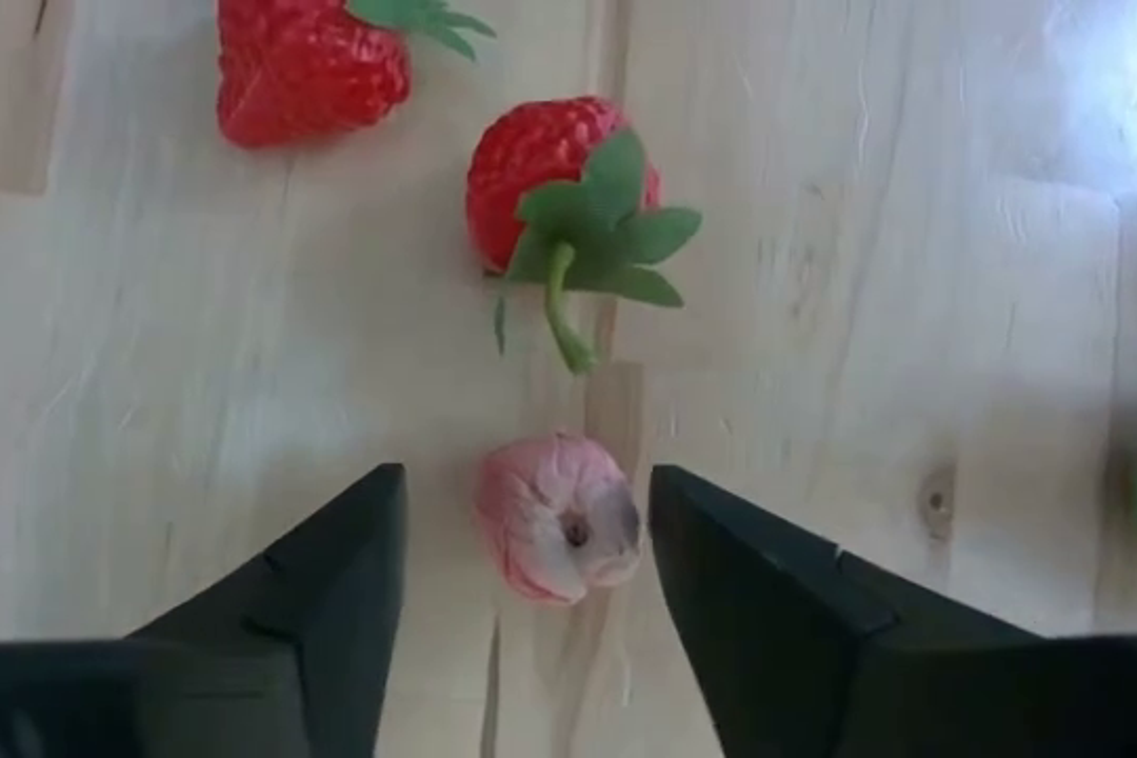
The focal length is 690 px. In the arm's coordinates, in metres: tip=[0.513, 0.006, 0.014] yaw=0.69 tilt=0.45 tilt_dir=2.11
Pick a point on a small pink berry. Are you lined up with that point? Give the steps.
Small pink berry: pixel (559, 519)
Going straight down, the gripper lands at: (549, 497)
Offset right in the image ≈ -0.001 m
Offset up in the image ≈ -0.002 m
Image right, in the arm's axes = (cos(yaw), sin(yaw)) = (cos(0.69), sin(0.69)) = (0.771, 0.637)
Image up, in the arm's axes = (-sin(yaw), cos(yaw)) = (-0.637, 0.771)
Move = offset right · image right + offset up · image up = -0.001 · (0.771, 0.637) + (-0.002) · (-0.637, 0.771) = (0.001, -0.002) m
Target = tip + move = (0.513, 0.006) + (0.001, -0.002) = (0.514, 0.004) m
Length of the move = √(0.001² + (-0.002)²) = 0.002 m
Lined up (within 0.02 m)? 0.002 < 0.02, so yes
